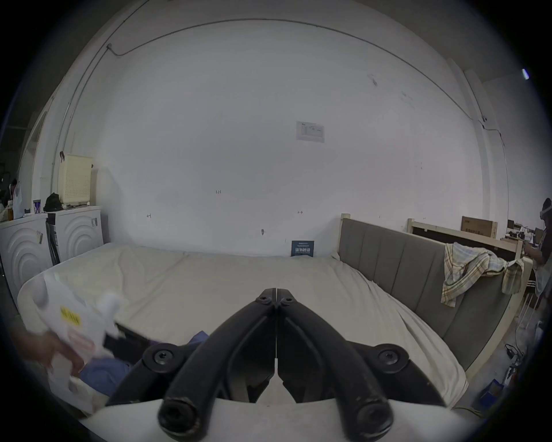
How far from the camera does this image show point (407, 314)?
0.40m

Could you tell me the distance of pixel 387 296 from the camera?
530 millimetres

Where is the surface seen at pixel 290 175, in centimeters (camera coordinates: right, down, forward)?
(10.7, -33.9, 117.2)

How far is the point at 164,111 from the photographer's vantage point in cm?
100.4

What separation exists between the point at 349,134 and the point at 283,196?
0.78m

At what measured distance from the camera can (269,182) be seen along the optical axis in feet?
3.83

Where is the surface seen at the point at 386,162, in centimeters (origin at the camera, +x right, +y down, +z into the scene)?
(101.9, -53.8, 121.7)

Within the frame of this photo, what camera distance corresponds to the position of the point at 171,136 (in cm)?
105.0

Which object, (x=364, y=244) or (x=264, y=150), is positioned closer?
(x=364, y=244)

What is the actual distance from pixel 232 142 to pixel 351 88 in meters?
1.24

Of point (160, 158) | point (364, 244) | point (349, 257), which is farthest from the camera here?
point (160, 158)

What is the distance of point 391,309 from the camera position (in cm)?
45.7

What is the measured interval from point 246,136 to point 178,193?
2.261ft

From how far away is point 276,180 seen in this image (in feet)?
3.83

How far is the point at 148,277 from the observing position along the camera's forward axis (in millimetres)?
632

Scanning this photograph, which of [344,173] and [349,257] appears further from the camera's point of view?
[344,173]

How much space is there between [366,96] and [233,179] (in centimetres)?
150.0

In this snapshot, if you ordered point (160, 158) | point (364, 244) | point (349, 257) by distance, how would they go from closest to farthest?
point (364, 244) → point (349, 257) → point (160, 158)

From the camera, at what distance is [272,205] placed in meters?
1.19

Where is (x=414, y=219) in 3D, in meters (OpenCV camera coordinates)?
(1.437, -0.020, 1.295)

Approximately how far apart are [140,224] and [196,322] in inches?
46.75

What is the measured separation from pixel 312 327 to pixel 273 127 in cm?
129.9
